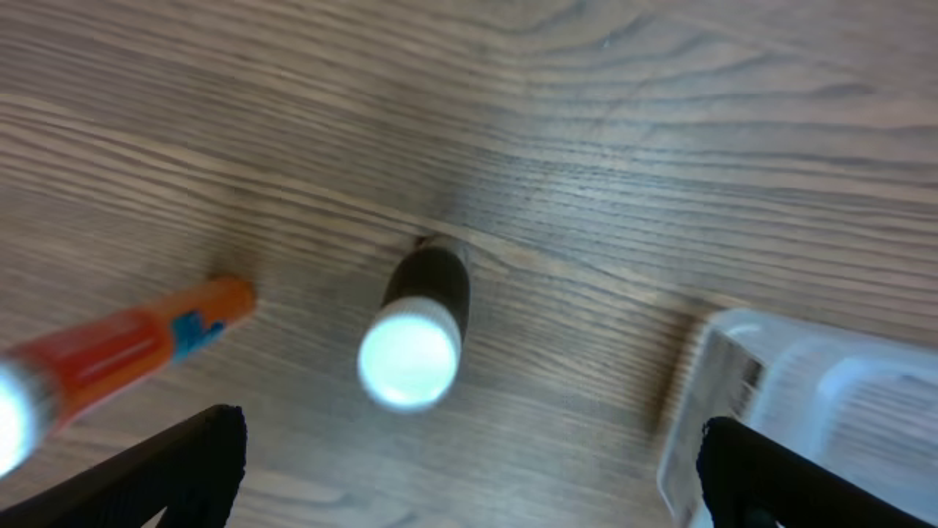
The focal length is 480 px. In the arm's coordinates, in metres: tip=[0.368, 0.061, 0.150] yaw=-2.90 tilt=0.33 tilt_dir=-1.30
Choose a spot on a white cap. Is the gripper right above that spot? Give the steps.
White cap: at (408, 352)
Spot straight below the gripper: (469, 356)
Gap right in the image ≈ -0.018 m
Gap up in the image ≈ 0.003 m
Image right, in the arm's axes = (cos(yaw), sin(yaw)) = (cos(-2.90), sin(-2.90)) = (-0.971, -0.239)
Image up, in the arm's axes = (-sin(yaw), cos(yaw)) = (0.239, -0.971)
Move = gap right * image right + gap up * image up = -0.018 * (-0.971, -0.239) + 0.003 * (0.239, -0.971) = (0.018, 0.001) m
New position = tip + move = (0.368, 0.061) + (0.018, 0.001) = (0.386, 0.062) m
Length of the move = sqrt(0.018^2 + 0.001^2) = 0.018 m
Lined up (within 0.02 m)? 0.018 < 0.02, so yes
